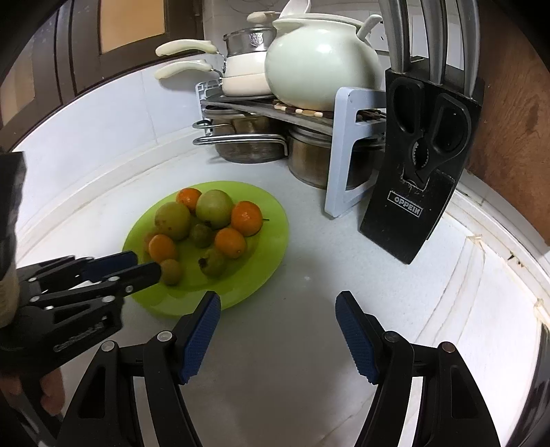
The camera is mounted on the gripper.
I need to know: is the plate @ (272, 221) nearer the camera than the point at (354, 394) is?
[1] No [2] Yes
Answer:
1
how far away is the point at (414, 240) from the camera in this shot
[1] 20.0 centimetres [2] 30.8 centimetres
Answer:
1
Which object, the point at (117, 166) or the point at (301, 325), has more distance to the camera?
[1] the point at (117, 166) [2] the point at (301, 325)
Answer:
1
